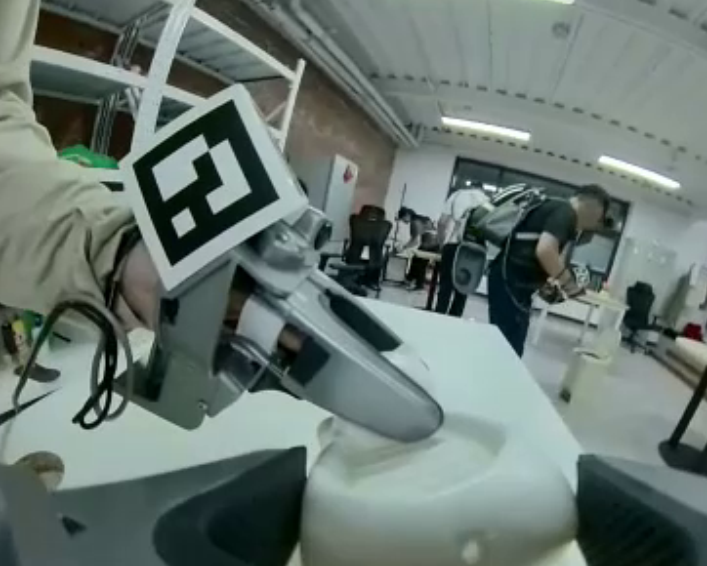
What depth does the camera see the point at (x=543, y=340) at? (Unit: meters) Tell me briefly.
The depth is 3.26 metres.
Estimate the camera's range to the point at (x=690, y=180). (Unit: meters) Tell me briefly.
About 2.41 metres.
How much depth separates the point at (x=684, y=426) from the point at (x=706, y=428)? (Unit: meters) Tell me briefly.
Approximately 0.20 metres.
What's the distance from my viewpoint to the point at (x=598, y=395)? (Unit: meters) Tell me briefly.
It's about 1.90 metres away.
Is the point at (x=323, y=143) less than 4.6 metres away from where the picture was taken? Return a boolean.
true
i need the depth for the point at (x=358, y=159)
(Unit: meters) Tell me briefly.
4.20 metres or so.
